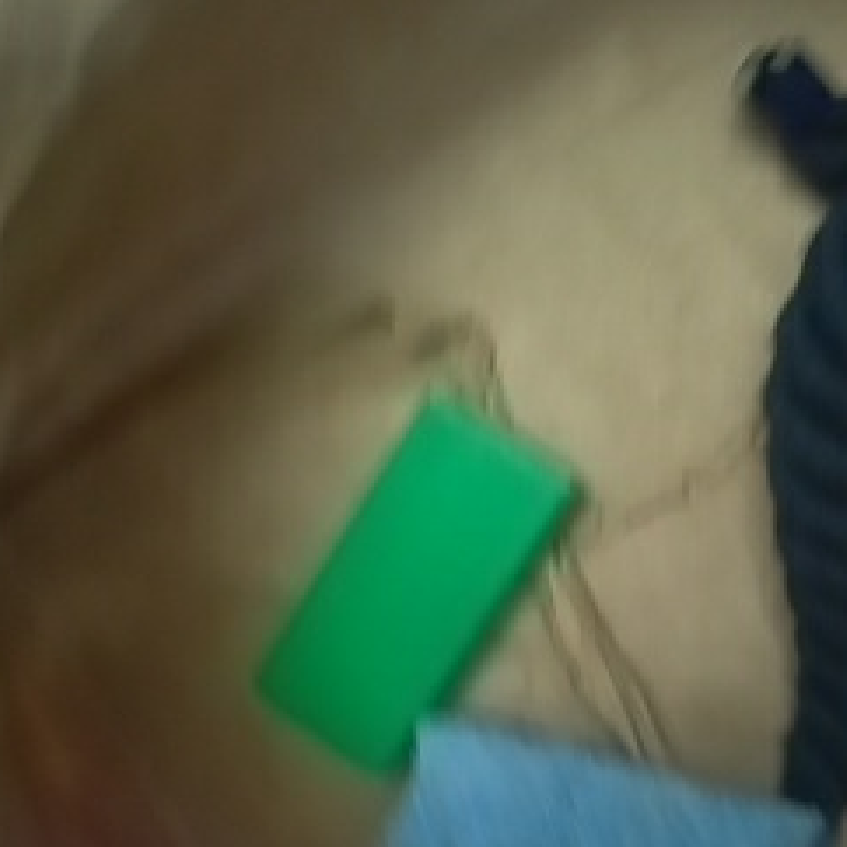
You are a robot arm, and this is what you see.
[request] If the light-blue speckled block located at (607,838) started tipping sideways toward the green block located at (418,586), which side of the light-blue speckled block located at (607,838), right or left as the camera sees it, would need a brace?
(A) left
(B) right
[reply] (A)
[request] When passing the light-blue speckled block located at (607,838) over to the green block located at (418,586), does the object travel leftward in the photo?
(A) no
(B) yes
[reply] (B)
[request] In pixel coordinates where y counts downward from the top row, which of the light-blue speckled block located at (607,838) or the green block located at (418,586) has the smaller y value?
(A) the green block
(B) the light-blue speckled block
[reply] (A)
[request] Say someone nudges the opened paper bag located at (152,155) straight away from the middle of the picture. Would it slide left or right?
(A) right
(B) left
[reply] (B)
